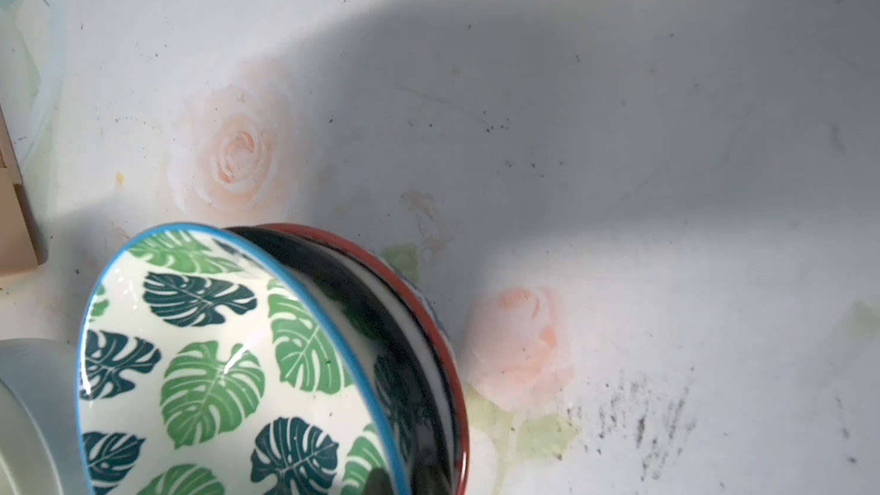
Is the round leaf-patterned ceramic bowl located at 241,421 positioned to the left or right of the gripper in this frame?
I'm going with left.
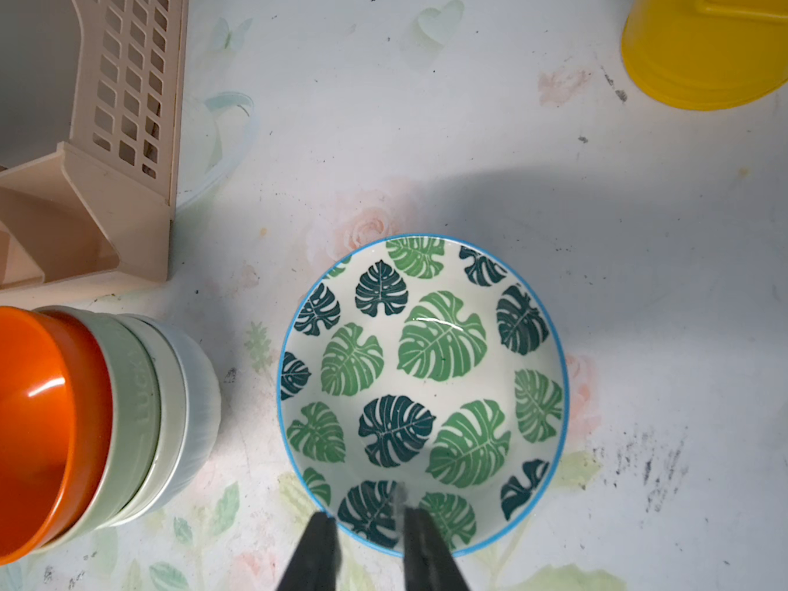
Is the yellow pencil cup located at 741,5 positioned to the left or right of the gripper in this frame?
I'm going with right.
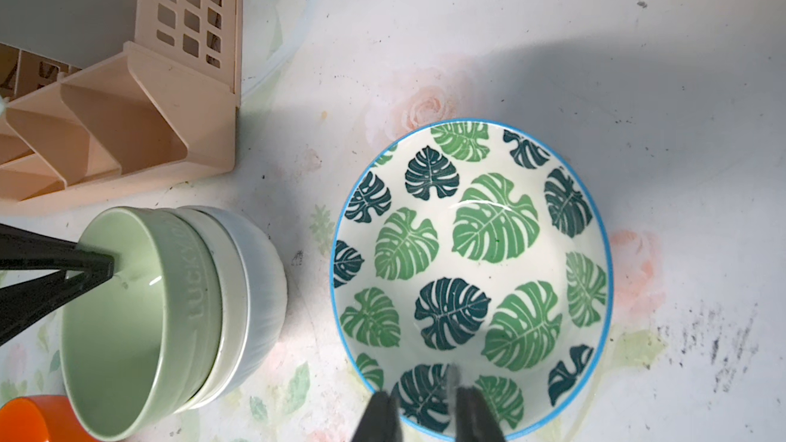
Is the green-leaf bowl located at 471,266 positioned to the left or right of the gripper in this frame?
I'm going with right.
